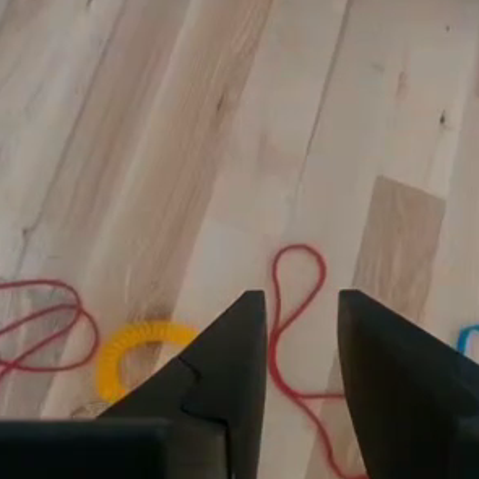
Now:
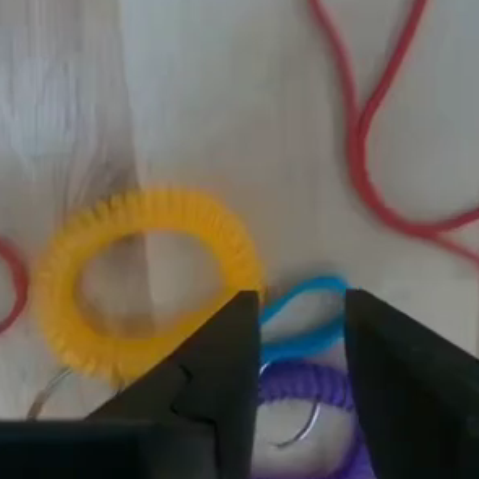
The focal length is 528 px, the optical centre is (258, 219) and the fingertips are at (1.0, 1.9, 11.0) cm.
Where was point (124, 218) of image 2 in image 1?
[156, 333]
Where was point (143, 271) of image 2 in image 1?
[154, 363]
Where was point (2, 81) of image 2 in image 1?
[133, 254]
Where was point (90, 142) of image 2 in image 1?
[157, 294]
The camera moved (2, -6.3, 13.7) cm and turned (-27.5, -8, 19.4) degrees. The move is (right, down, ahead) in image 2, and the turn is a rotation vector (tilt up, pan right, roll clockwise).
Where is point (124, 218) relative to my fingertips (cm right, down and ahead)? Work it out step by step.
Same point in image 1: (156, 333)
Lens distortion: small
With the camera's turn undone = (156, 333) rotated by (27.5, 8, -19.4) degrees = (231, 94)
Disparity in y = 94 - 218 = -124 px
Pixels from centre = 94 - 219 = -125 px
Depth = (focal length × move down - pixels from centre × move ahead) / disparity = (528 × (-6.3) - (-125) × 13.7) / (-124) = (-3326.4 - (-1712.5)) / (-124) = -1613.9 / (-124) = 13.0 cm
Right of the camera = (x - centre x) × depth / focal length = (124 - 258) × 13.0 / 528 = -3.3 cm
Down from the camera = (y - centre y) × depth / focal length = (218 - 219) × 13.0 / 528 = 0.0 cm
From the fingertips = (right, down, depth) - fingertips = (-3.3, 0.0, 13.0) - (1.0, 1.9, 11.0) = (-4.3, -1.9, 2.0) cm
Between the fingers? no
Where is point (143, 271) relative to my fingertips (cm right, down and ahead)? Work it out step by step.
Same point in image 1: (154, 363)
Lens distortion: small
With the camera's turn undone = (154, 363) rotated by (27.5, 8, -19.4) degrees = (240, 122)
Disparity in y = 122 - 271 = -149 px
Pixels from centre = 122 - 219 = -97 px
Depth = (focal length × move down - pixels from centre × move ahead) / disparity = (528 × (-6.3) - (-97) × 13.7) / (-149) = (-3326.4 - (-1328.9)) / (-149) = -1997.5 / (-149) = 13.4 cm
Right of the camera = (x - centre x) × depth / focal length = (143 - 258) × 13.4 / 528 = -2.9 cm
Down from the camera = (y - centre y) × depth / focal length = (271 - 219) × 13.4 / 528 = 1.3 cm
From the fingertips = (right, down, depth) - fingertips = (-2.9, 1.3, 13.4) - (1.0, 1.9, 11.0) = (-3.9, -0.6, 2.4) cm
Between the fingers? no
